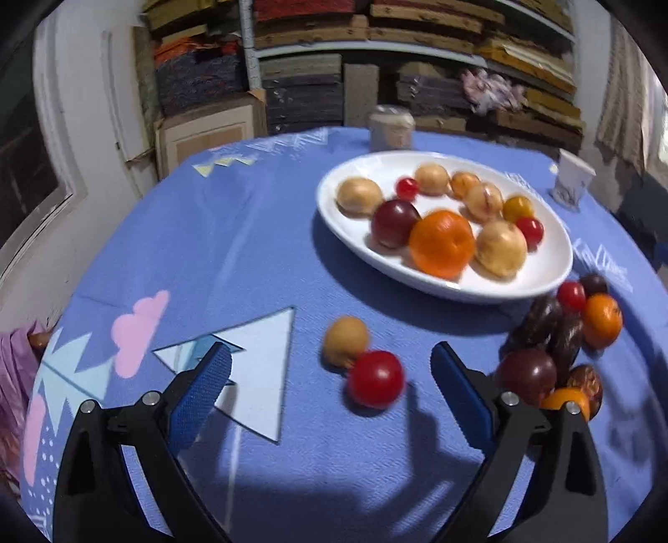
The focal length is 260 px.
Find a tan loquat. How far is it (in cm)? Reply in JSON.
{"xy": [345, 340], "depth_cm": 13.1}
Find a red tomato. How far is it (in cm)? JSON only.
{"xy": [376, 379], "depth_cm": 11.2}
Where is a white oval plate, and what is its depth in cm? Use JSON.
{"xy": [334, 200], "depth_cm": 23.1}
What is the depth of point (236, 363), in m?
0.147
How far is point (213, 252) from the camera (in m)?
0.226
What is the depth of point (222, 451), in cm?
10.7
